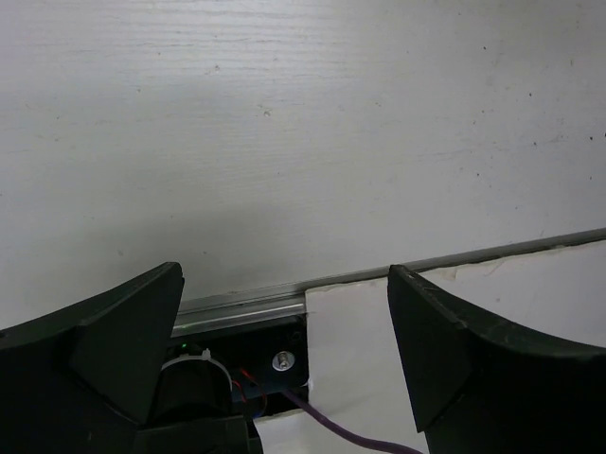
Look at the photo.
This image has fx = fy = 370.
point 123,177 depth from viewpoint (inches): 9
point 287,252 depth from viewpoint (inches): 11
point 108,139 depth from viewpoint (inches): 9
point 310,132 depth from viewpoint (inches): 10
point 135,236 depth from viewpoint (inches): 10
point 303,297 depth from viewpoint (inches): 12
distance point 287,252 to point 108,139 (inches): 6
